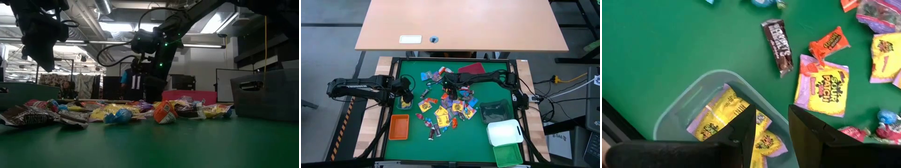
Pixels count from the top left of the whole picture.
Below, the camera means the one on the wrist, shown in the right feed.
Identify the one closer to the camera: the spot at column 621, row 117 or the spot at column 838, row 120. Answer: The spot at column 621, row 117.
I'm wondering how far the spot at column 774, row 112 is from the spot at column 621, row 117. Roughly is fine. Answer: 20 cm.
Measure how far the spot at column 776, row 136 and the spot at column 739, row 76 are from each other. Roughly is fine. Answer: 9 cm.
